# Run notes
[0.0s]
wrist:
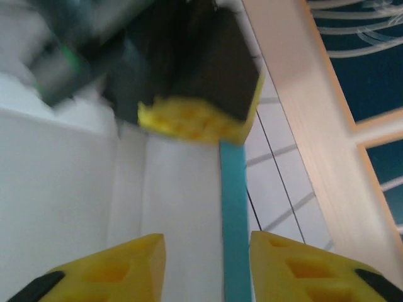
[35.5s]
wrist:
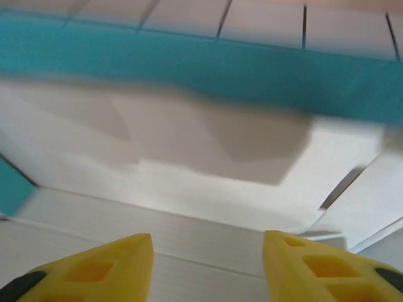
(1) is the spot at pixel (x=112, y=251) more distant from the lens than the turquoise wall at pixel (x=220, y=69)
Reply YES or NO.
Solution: NO.
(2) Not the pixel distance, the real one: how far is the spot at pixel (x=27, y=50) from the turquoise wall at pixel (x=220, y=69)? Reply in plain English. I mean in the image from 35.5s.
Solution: The turquoise wall at pixel (x=220, y=69) lies at a distance from the spot at pixel (x=27, y=50) of about 228 mm.
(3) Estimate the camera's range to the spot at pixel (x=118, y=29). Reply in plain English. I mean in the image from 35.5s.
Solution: The camera sees the spot at pixel (x=118, y=29) at a depth of 305 mm.
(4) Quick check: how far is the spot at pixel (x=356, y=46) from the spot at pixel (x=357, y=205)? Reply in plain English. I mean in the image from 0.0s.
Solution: The real-world distance between the spot at pixel (x=356, y=46) and the spot at pixel (x=357, y=205) is approximately 272 mm.
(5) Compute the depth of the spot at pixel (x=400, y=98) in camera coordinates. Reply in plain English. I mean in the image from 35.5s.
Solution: Measured from the camera, the spot at pixel (x=400, y=98) is 233 mm away.
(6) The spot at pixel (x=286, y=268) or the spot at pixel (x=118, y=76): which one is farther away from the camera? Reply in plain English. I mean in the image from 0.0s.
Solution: When the spot at pixel (x=286, y=268) and the spot at pixel (x=118, y=76) are compared by camera distance, the farther is the spot at pixel (x=118, y=76).
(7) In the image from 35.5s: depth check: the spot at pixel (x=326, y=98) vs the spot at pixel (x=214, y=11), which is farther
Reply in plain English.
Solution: As for the spot at pixel (x=326, y=98) and the spot at pixel (x=214, y=11), the farther away is the spot at pixel (x=214, y=11).
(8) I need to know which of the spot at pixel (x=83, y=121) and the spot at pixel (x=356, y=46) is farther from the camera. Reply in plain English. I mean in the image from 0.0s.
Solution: In terms of distance to the camera, between the spot at pixel (x=83, y=121) and the spot at pixel (x=356, y=46) the larger belongs to the spot at pixel (x=356, y=46).
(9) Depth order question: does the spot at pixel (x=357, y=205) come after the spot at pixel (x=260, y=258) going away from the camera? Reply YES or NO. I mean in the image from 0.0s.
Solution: YES.
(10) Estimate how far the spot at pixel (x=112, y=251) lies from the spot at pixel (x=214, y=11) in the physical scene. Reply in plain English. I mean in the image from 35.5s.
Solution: A straight line from the spot at pixel (x=214, y=11) to the spot at pixel (x=112, y=251) would be 332 mm long.
